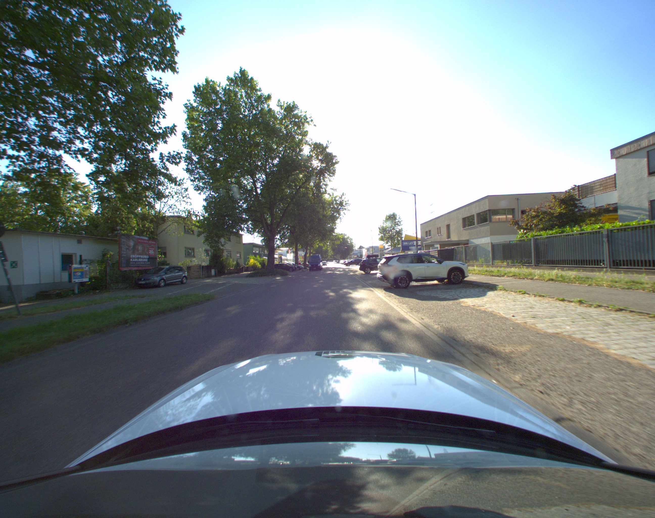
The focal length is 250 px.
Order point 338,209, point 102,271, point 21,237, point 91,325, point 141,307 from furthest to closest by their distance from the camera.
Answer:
point 338,209 → point 102,271 → point 21,237 → point 141,307 → point 91,325

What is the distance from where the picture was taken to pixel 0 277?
1335cm

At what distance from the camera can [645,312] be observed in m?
4.99

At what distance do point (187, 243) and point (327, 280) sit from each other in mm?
25298

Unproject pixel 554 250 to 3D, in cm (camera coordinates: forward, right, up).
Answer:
(1431, 1298, 41)

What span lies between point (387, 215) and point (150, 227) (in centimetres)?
5896

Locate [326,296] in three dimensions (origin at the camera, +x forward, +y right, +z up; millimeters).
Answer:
(9704, -231, -1515)

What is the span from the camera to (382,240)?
70651 mm

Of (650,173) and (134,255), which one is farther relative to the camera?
(134,255)

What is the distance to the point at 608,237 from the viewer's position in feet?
37.5

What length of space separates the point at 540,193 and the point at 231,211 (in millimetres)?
33122

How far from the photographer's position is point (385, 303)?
7.86 m

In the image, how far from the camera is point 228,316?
21.3ft

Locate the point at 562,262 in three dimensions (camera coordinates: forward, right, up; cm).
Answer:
(1443, 1357, -27)

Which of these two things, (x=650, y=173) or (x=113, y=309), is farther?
(x=650, y=173)

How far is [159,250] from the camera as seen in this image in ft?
71.8

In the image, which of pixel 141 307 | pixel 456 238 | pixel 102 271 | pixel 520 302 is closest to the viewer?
pixel 520 302

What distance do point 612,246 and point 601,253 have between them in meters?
0.56

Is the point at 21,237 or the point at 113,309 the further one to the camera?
the point at 21,237

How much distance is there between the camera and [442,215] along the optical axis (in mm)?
39517

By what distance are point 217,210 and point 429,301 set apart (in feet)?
77.7

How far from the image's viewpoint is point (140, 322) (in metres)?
6.40

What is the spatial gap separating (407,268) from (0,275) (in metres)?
21.8
